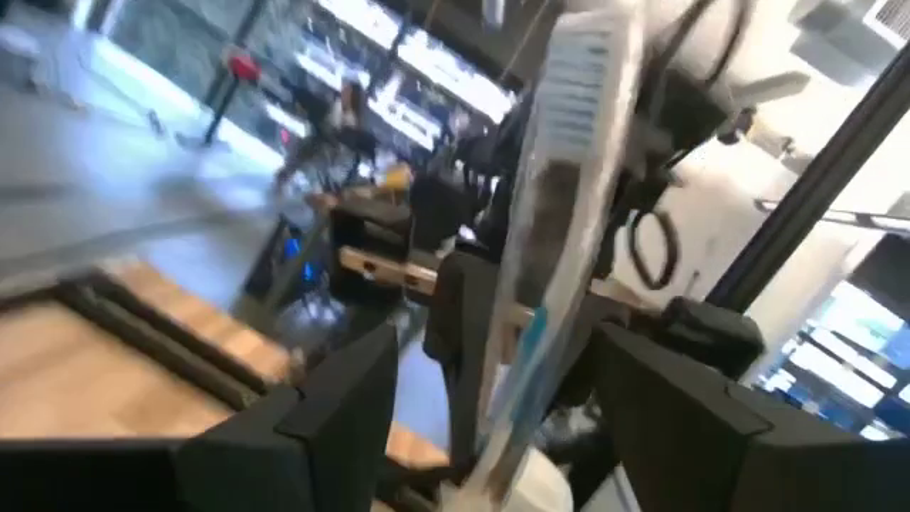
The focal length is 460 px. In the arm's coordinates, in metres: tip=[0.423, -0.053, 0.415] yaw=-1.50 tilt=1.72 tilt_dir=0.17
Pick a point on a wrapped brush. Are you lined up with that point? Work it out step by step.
Wrapped brush: at (562, 228)
Where the gripper would land if lowered vertically: (500, 340)
Error right in the image: about -0.004 m
Error up in the image: about -0.005 m (measured in the arm's xy plane; from this camera angle, the point appears above the landing spot)
Image right, in the arm's axes = (cos(yaw), sin(yaw)) = (cos(-1.50), sin(-1.50)) = (0.071, -0.997)
Image up, in the arm's axes = (-sin(yaw), cos(yaw)) = (0.997, 0.071)
Move = error right * image right + error up * image up = -0.004 * (0.071, -0.997) + (-0.005) * (0.997, 0.071) = (-0.005, 0.004) m
Goal = tip + move = (0.423, -0.053) + (-0.005, 0.004) = (0.418, -0.049) m
Distance to move = sqrt((-0.005)^2 + 0.004^2) = 0.006 m
Lined up (within 0.02 m)? 0.006 < 0.02, so yes
